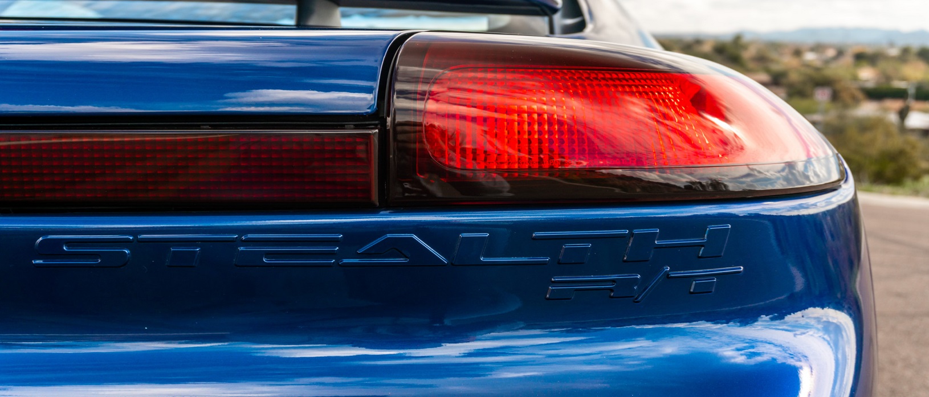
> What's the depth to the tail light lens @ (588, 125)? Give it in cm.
I'd estimate 83.4 cm.
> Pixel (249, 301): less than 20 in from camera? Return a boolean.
False
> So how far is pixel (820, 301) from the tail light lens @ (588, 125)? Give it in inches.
Just about 11.3 in.
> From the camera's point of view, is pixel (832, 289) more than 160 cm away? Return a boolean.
False
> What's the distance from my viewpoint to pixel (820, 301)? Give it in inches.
34.2 in or so.
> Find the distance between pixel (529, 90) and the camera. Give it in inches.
Maybe 32.7 in.
